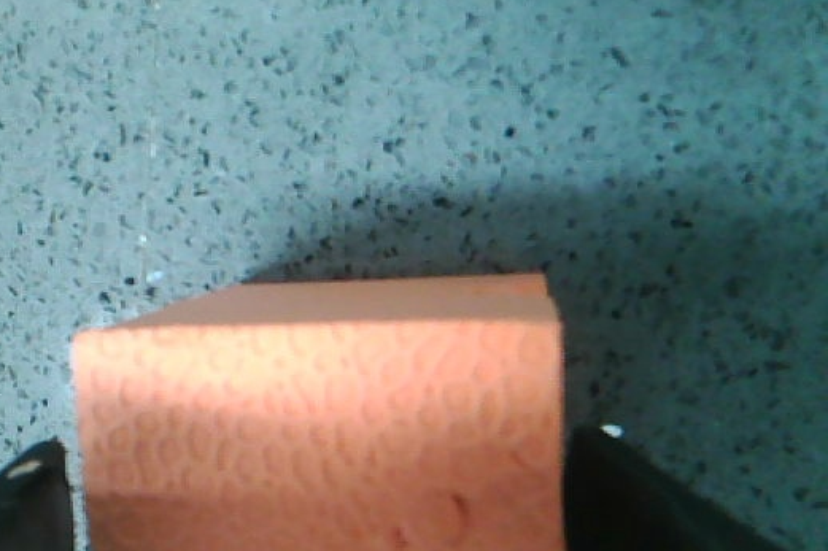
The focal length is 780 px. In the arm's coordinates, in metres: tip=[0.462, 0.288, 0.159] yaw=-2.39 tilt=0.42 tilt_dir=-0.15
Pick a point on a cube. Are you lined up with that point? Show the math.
Cube: pixel (321, 472)
Where the gripper would land: (334, 494)
Gap right in the picture ≈ 0.005 m
Gap up in the picture ≈ 0.011 m
Picture right, in the arm's axes = (cos(yaw), sin(yaw)) = (cos(-2.39), sin(-2.39)) = (-0.731, -0.683)
Picture up, in the arm's axes = (-sin(yaw), cos(yaw)) = (0.683, -0.731)
Move = gap right × picture right + gap up × picture up = 0.005 × (-0.731, -0.683) + 0.011 × (0.683, -0.731) = (0.004, -0.011) m
Target = tip + move = (0.462, 0.288) + (0.004, -0.011) = (0.466, 0.277) m
Distance to move = √(0.004² + (-0.011)²) = 0.012 m
Lined up (within 0.02 m)? 0.012 < 0.02, so yes
